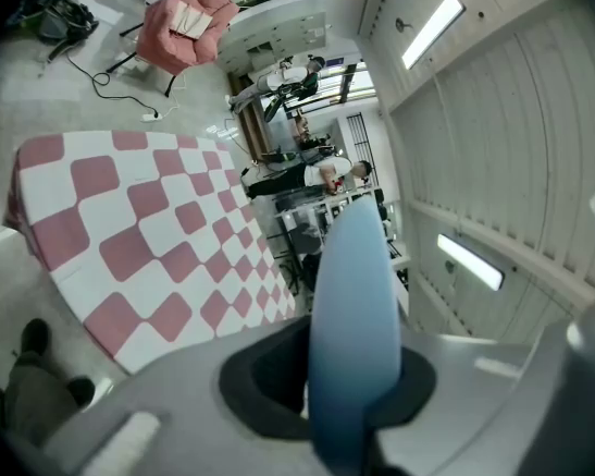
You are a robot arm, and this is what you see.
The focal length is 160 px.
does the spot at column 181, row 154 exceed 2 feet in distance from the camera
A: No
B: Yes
A
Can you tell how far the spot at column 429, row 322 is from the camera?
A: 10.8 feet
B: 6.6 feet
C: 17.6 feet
A
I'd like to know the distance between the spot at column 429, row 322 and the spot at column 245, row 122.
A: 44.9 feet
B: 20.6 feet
B
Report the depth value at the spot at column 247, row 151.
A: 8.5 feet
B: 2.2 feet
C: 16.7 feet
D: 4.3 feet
A
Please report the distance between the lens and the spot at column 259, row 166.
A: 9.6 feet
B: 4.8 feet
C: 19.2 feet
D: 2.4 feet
A
